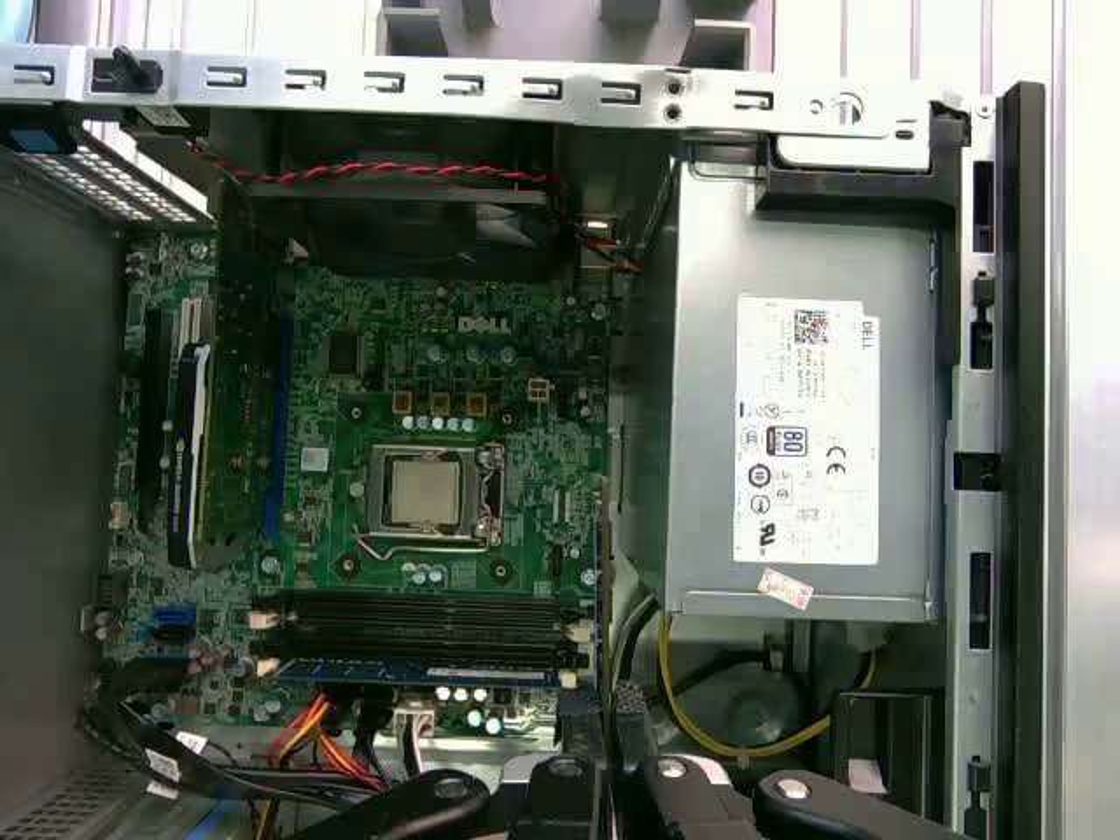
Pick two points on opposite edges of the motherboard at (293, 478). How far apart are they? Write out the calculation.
Actual span ≈ 24.2 cm
Endpoints: (116, 464), (603, 505)
Span in the image = √((603 − 116)² + (505 − 464)²) = 489 px
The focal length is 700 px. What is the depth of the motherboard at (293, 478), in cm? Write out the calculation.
Distance = focal length × actual span / span in the image = 700 × 24.2 / 489 = 34.6 cm
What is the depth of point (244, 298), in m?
0.30
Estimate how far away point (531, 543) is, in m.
0.34
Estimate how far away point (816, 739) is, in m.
0.33
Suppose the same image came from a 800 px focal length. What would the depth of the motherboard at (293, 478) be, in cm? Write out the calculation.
Distance = focal length × actual span / span in the image = 800 × 24.2 / 489 = 39.6 cm
